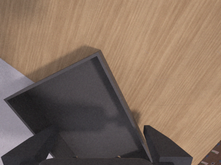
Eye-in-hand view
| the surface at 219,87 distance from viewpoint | 15.5 centimeters |
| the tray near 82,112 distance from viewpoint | 16.2 centimeters |
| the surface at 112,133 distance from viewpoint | 17.4 centimeters |
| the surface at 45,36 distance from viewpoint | 13.5 centimeters |
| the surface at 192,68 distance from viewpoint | 14.7 centimeters |
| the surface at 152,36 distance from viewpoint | 13.5 centimeters |
